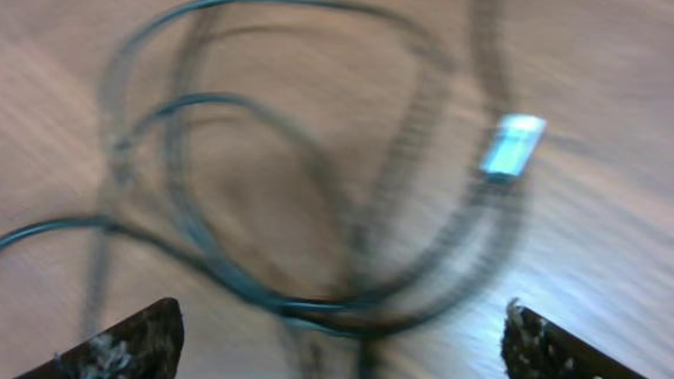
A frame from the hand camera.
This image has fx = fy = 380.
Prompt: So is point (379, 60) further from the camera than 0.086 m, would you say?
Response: yes

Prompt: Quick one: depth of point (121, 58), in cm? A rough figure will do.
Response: around 20 cm

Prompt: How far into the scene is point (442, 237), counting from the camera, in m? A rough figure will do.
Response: around 0.16 m

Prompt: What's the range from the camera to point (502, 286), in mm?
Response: around 158 mm

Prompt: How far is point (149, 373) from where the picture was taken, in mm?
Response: around 83 mm

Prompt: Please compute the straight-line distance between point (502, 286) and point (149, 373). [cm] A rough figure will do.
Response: around 13 cm

